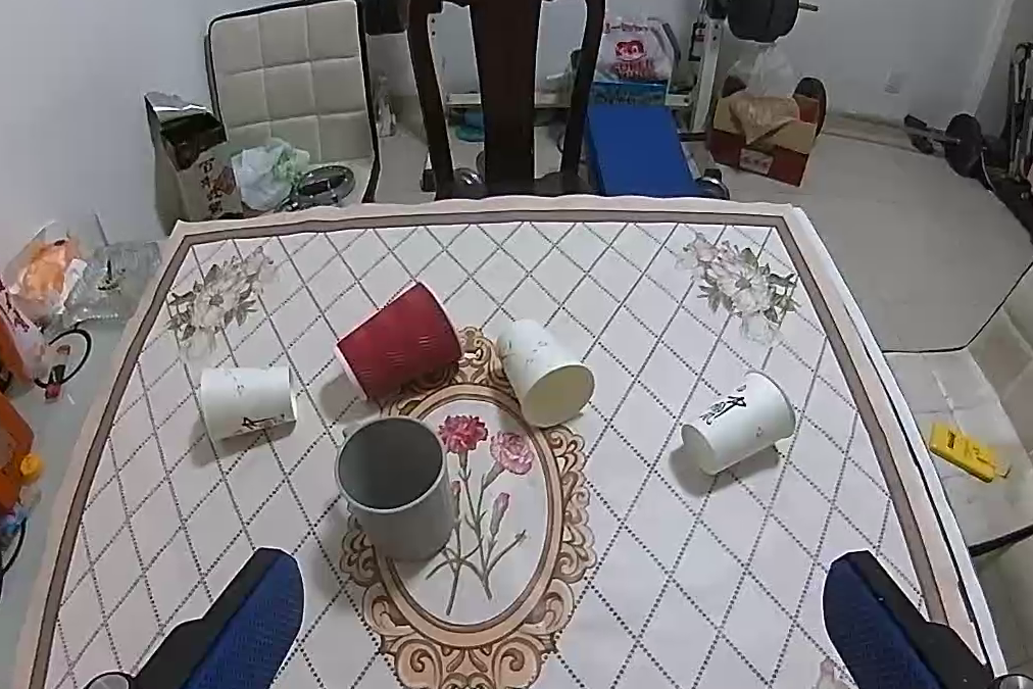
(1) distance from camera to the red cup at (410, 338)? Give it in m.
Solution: The depth is 0.578 metres.
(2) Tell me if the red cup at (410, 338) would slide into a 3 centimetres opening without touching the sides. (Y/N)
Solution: N
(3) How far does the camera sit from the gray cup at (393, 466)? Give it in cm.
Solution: Around 48.6 centimetres.
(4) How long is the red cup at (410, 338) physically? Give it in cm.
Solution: 10.8 centimetres, roughly.
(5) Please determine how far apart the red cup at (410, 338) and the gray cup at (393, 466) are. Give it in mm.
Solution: Approximately 141 millimetres.
